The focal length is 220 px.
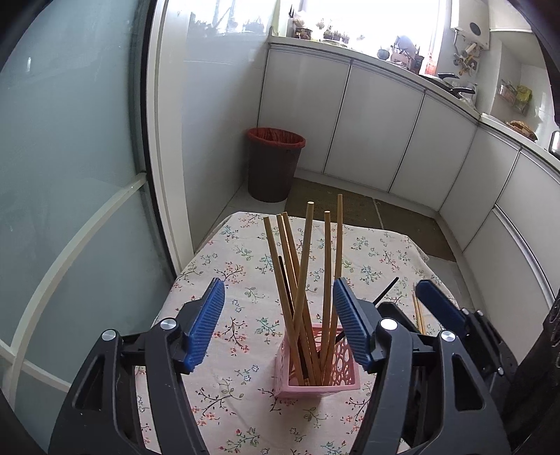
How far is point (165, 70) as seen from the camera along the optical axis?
0.173 meters

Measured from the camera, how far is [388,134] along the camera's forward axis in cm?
92.5

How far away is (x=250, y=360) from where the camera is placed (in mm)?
255

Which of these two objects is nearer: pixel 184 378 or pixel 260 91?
pixel 184 378

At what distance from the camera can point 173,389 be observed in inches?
1.70

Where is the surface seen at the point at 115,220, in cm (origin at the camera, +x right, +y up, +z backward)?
(-18.9, 1.0, -19.6)

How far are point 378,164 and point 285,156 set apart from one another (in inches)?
21.34

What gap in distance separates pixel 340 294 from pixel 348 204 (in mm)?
1051

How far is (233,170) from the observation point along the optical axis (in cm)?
91.1

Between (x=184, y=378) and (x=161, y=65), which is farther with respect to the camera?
(x=184, y=378)

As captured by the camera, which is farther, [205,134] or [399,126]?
[399,126]

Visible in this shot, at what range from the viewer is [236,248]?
0.413m

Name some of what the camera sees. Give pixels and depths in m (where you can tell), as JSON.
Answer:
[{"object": "glass door", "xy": [70, 167]}, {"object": "red liner", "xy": [276, 138]}, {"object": "floral tablecloth", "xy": [245, 255], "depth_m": 0.403}, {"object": "pink perforated holder", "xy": [345, 379], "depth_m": 0.182}]

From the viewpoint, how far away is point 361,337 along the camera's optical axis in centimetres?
7.4

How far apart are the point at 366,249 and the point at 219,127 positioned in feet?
1.889

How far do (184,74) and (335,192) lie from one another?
97.3 centimetres

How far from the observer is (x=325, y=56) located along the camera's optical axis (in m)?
0.750

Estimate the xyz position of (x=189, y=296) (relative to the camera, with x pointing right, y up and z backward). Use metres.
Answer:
(-0.146, -0.107, -0.314)
